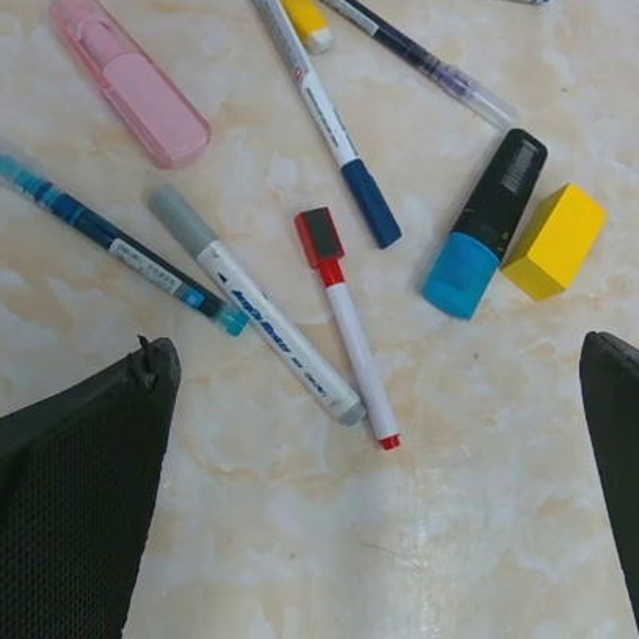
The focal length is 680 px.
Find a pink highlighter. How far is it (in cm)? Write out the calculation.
Pixel: (131, 79)
Edges: (104, 95), (151, 58)
Size in the image = sqrt((151 - 104)^2 + (95 - 58)^2) = 60 px
Physical size ≈ 2.5 cm
Distance from the camera = focal length * physical size / size in the image = 680 * 2.5 / 60 = 28.3 cm
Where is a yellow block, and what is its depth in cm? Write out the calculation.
Pixel: (555, 240)
Edges: (528, 293), (584, 192)
Size in the image = sqrt((584 - 528)^2 + (293 - 192)^2) = 115 px
Physical size ≈ 5.6 cm
Distance from the camera = focal length * physical size / size in the image = 680 * 5.6 / 115 = 33.1 cm
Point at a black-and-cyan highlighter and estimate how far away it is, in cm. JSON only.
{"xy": [487, 223], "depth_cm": 31.2}
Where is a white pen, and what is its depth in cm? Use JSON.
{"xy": [354, 349], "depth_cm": 28.1}
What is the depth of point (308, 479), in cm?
26.7
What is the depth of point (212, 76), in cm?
30.3
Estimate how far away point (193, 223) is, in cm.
27.0
